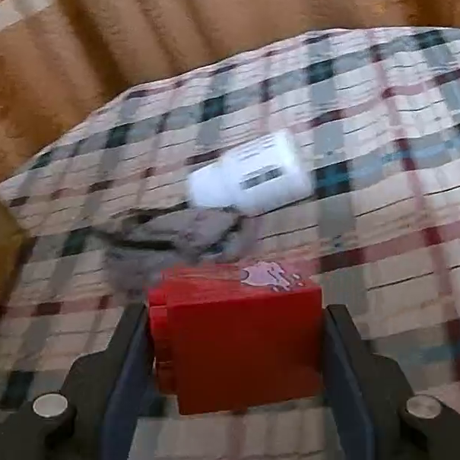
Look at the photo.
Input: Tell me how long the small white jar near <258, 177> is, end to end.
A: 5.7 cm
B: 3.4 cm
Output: A
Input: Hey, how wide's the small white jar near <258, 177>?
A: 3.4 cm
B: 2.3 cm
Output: A
